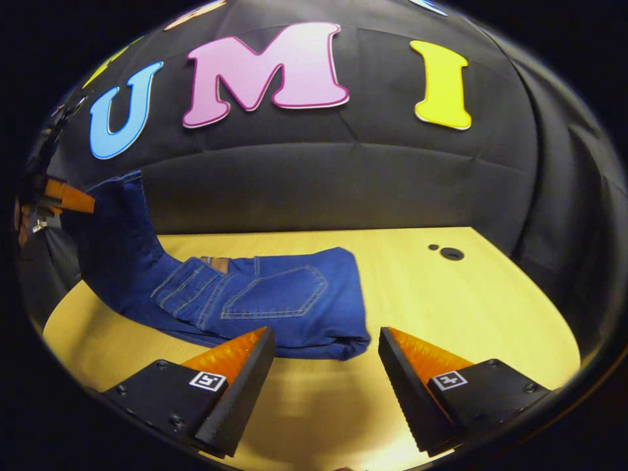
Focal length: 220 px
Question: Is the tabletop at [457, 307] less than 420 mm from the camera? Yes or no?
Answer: yes

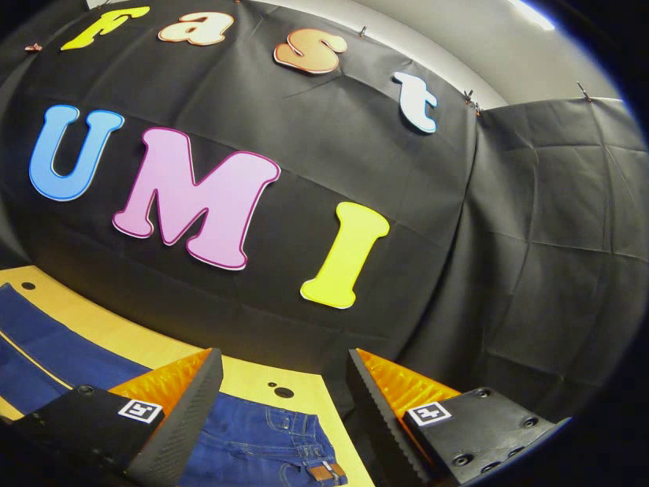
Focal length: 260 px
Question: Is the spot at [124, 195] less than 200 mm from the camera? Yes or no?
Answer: no

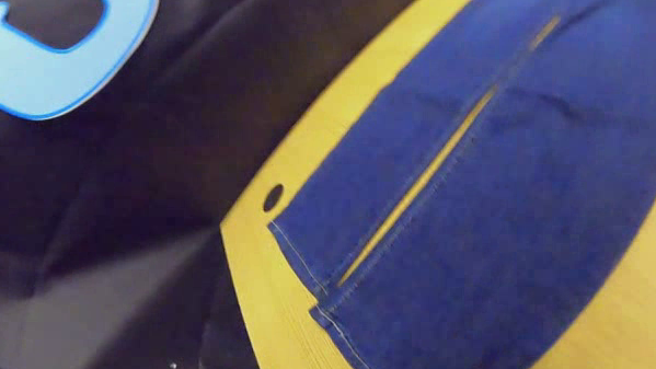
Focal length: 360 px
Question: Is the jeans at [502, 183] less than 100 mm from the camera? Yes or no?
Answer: no

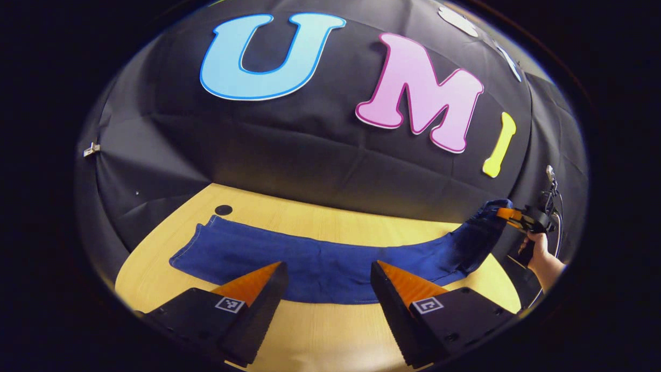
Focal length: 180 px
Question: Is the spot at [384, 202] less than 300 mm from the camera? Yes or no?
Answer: no

